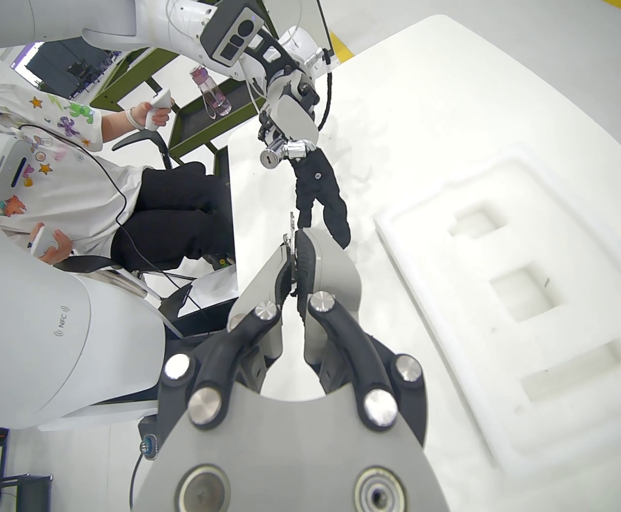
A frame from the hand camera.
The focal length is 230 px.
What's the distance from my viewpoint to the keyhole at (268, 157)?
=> 21.5 centimeters
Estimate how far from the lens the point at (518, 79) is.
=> 33.9 centimeters
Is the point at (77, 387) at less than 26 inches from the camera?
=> yes
